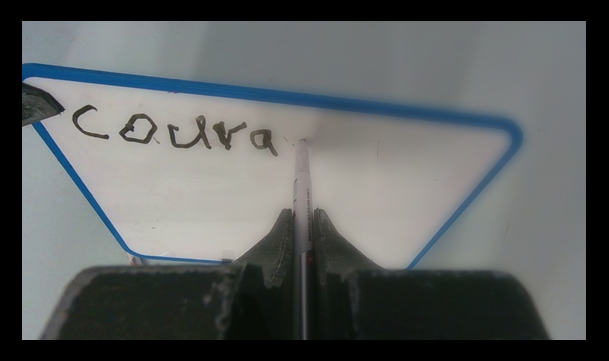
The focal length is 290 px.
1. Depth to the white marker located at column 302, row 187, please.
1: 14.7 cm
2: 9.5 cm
1
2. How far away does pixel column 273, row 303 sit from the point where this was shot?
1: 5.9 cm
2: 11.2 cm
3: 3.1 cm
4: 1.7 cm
1
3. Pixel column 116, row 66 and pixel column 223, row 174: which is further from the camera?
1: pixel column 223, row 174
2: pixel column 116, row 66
2
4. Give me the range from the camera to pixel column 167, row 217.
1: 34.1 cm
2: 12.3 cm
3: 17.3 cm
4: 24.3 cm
4
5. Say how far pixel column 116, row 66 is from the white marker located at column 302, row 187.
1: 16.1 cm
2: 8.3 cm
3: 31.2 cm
3
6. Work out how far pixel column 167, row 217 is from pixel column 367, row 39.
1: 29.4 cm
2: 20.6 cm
1
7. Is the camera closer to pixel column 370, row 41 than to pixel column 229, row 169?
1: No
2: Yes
1
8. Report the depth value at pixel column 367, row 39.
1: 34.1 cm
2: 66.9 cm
1
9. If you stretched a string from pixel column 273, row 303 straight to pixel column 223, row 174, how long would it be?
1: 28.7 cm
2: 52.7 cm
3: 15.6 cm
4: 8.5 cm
3
